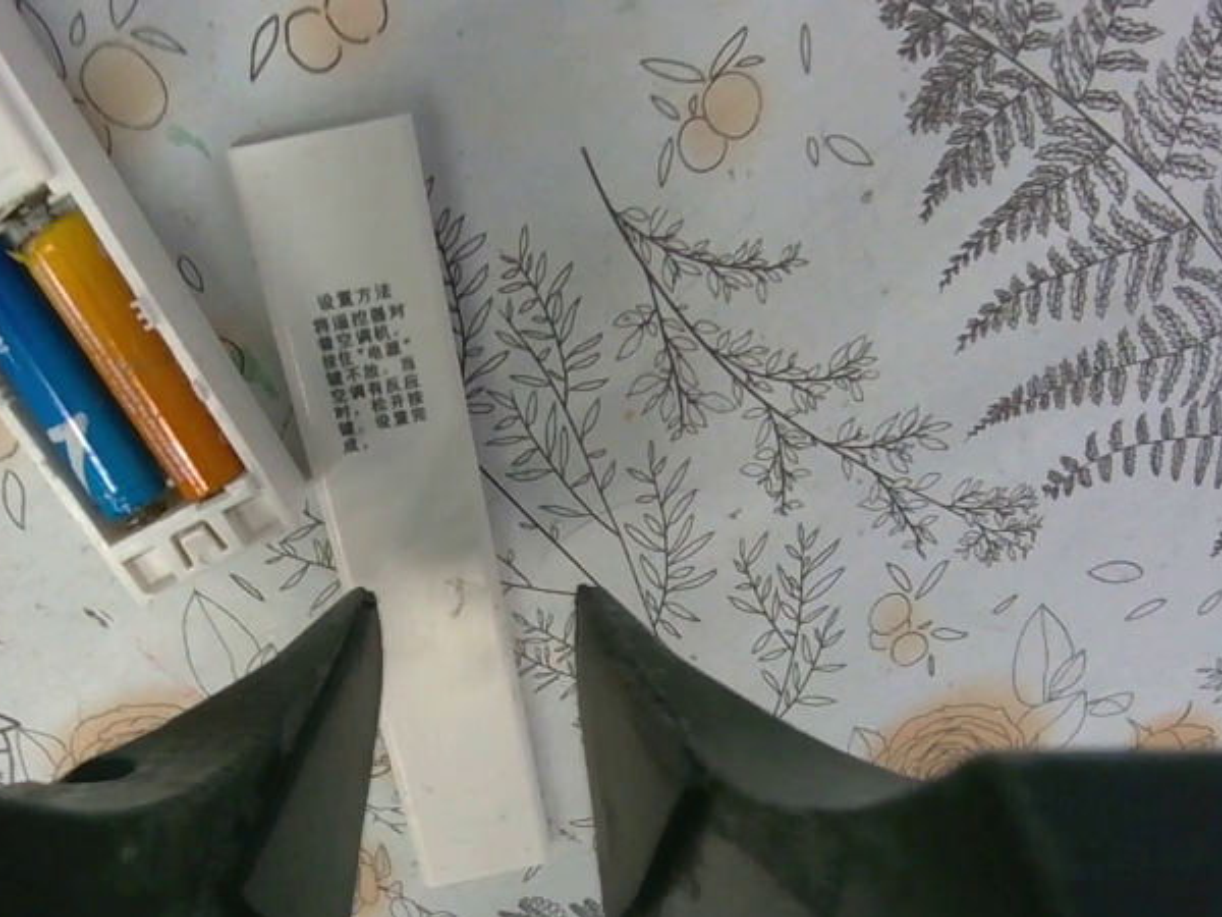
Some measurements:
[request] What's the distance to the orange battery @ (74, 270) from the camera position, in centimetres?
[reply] 11.9 cm
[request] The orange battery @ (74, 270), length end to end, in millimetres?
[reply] 43 mm
